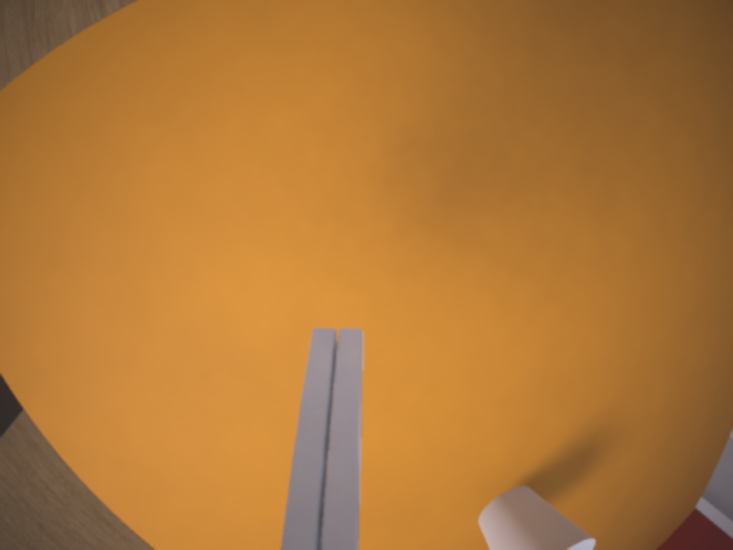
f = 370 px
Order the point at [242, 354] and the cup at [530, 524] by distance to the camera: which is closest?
point at [242, 354]
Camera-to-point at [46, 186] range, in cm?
12.8
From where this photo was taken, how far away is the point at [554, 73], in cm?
18.1
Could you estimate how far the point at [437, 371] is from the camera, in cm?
20.9
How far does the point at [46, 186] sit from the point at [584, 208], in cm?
31.1
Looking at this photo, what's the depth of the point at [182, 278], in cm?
15.9
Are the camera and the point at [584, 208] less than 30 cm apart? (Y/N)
Y.
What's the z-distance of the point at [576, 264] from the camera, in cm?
21.9
